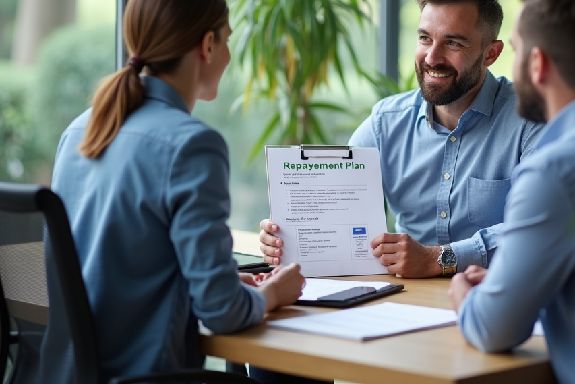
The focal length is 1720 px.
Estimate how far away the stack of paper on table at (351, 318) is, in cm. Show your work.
Edge pixels: (269, 324), (456, 316)
Physical size ≈ 36.0 cm
Apparent size = √((456 - 269)² + (324 - 316)²) = 187 px
Distance from the camera = focal length · physical size / apparent size = 1720 · 36.0 / 187 = 331.1 cm
